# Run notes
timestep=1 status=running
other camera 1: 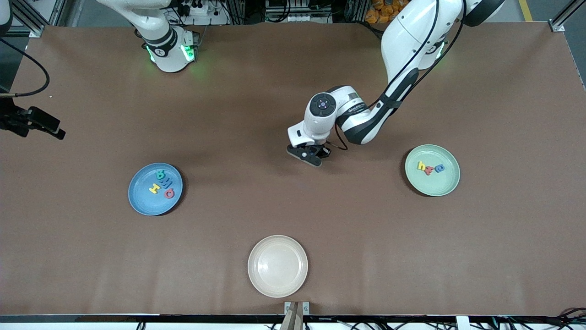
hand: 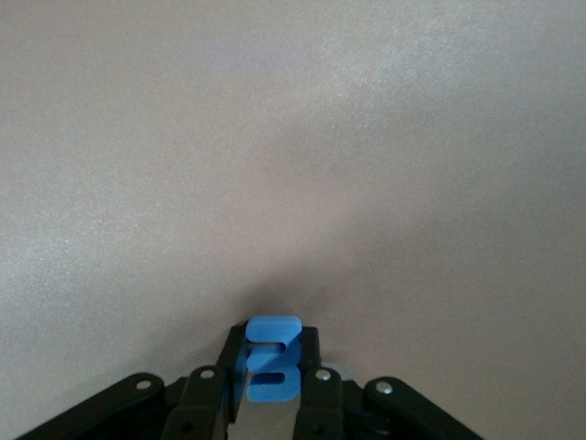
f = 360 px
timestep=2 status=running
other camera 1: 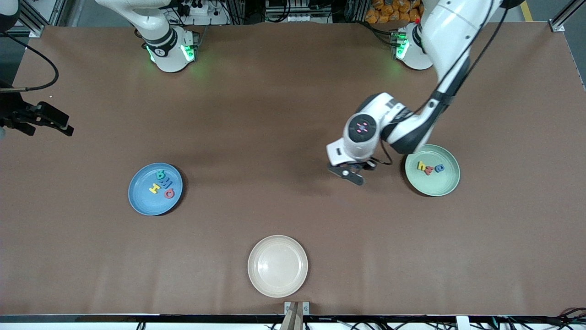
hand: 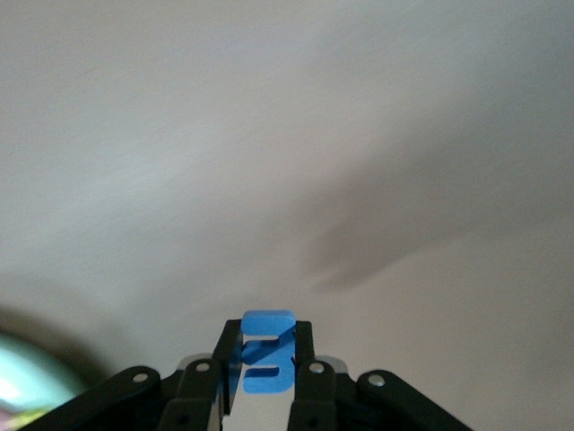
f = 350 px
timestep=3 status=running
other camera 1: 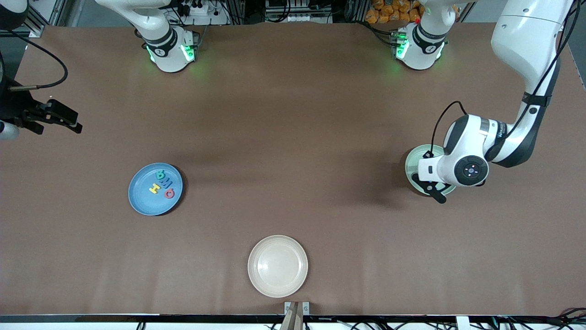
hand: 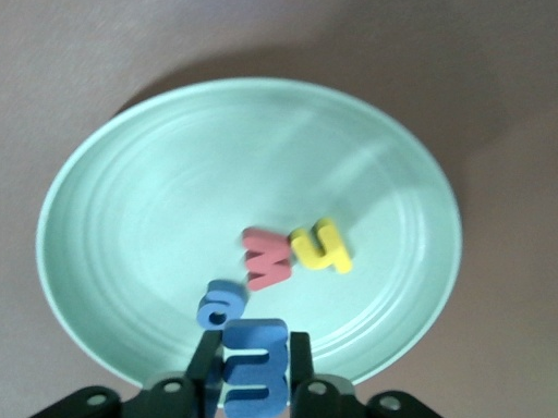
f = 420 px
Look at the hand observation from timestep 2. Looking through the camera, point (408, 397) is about 0.102 m away.
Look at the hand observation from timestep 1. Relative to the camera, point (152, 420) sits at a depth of 0.106 m.
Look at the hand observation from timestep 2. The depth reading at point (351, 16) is 0.168 m.
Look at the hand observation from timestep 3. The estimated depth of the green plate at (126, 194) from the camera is 0.201 m.
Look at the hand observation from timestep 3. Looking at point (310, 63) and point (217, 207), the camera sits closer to point (310, 63).
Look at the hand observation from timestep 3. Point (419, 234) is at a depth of 0.214 m.
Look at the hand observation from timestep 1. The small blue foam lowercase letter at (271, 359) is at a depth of 0.144 m.
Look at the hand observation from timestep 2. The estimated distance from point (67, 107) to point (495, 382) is 0.318 m.
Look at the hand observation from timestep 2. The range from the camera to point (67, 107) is 0.192 m.
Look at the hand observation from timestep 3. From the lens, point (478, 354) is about 0.287 m away.
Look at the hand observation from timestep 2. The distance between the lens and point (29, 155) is 0.203 m.
